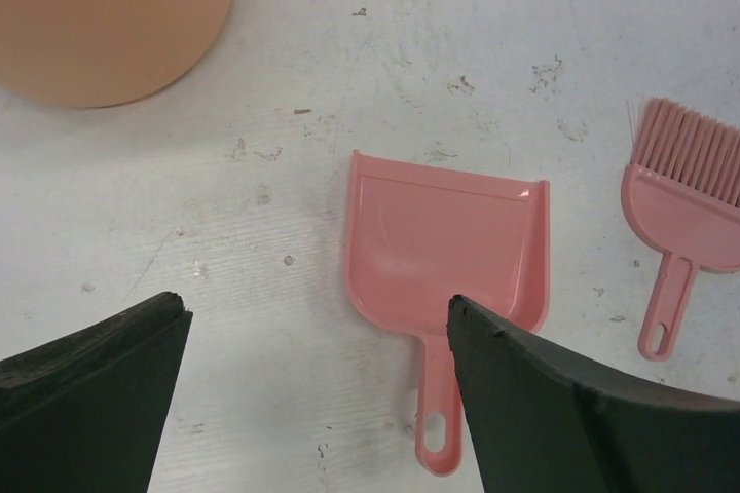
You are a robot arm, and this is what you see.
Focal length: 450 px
Prompt: What's the camera depth reading for the pink hand brush at (696, 179)?
Response: approx. 34.2 centimeters

Prompt: How far is the dustpan at (448, 228) from my fingertips?
Response: approx. 20.0 centimeters

Prompt: how far is the pink hand brush at (696, 179) off the gripper centerline, left or right?
Response: right: 28.8 centimeters

Prompt: How far do I shift left or right to line up with the handle at (678, 269)?
Response: right: 26.8 centimeters

